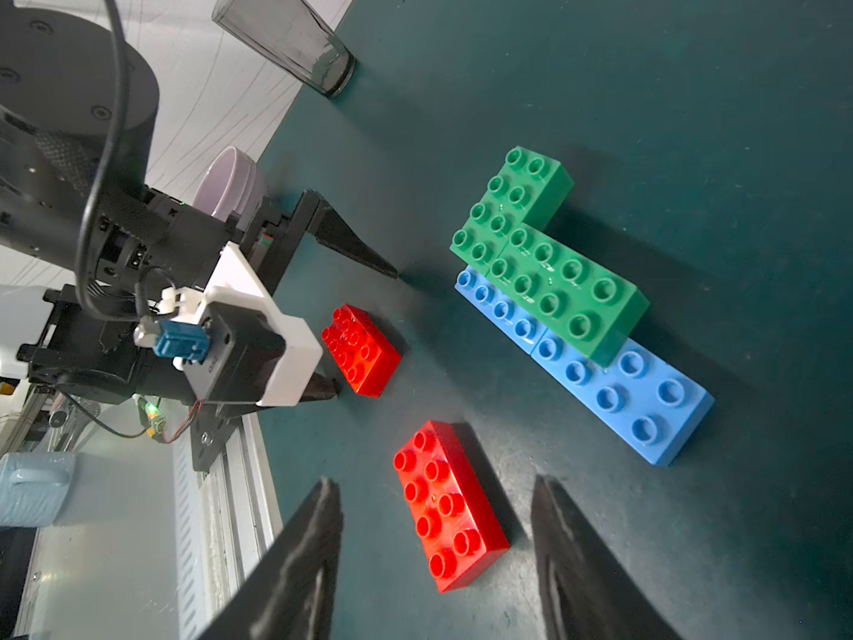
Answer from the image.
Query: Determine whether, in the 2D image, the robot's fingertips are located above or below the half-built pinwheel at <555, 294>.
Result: below
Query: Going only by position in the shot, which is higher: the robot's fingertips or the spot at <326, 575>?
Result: the robot's fingertips
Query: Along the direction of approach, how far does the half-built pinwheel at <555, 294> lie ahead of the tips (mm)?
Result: 87 millimetres
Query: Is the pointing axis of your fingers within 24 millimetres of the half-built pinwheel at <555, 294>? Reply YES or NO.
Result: NO
